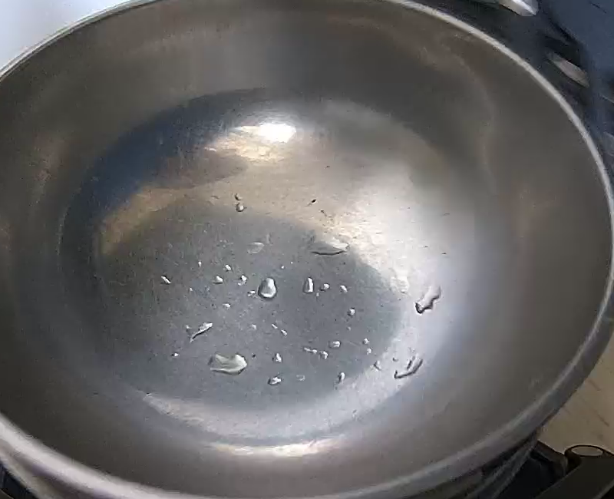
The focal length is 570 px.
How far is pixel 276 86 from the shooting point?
13.3 cm

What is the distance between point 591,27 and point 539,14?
15 millimetres

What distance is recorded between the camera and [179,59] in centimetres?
12.8

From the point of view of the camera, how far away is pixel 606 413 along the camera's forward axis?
0.147 metres

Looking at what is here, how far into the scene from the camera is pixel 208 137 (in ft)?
0.438

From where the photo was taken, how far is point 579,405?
0.149 meters

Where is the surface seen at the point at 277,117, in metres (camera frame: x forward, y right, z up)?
(0.134, -0.007, 0.031)

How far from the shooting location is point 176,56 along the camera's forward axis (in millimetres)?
128

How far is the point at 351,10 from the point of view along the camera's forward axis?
12.5 centimetres

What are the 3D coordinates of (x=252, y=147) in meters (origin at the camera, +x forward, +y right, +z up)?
(0.134, -0.013, 0.024)

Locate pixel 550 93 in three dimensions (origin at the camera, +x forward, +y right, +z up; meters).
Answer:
(0.103, 0.048, 0.031)

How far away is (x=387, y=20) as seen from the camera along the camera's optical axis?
0.407ft

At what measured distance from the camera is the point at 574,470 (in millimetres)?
84
